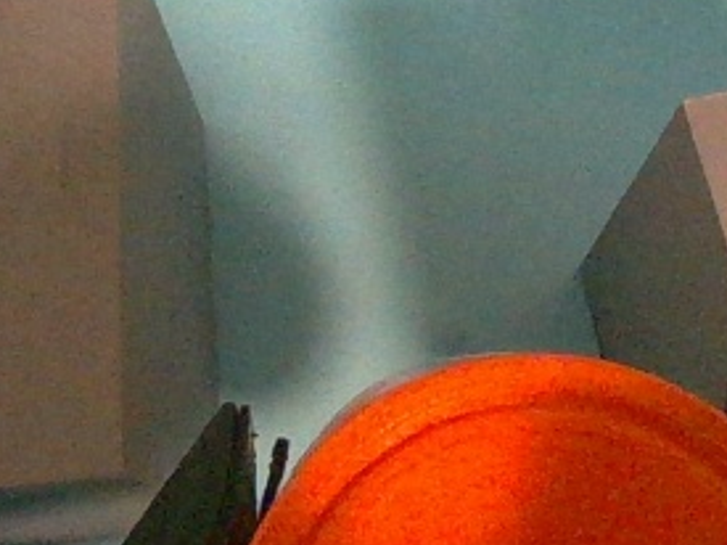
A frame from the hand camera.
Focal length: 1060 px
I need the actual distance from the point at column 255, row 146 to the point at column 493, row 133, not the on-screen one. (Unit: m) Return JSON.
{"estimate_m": 0.055}

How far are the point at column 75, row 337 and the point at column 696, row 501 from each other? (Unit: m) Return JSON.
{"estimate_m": 0.089}

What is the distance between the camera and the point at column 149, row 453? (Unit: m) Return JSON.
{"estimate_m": 0.149}

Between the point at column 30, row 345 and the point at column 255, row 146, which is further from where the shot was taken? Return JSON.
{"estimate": "point at column 255, row 146"}

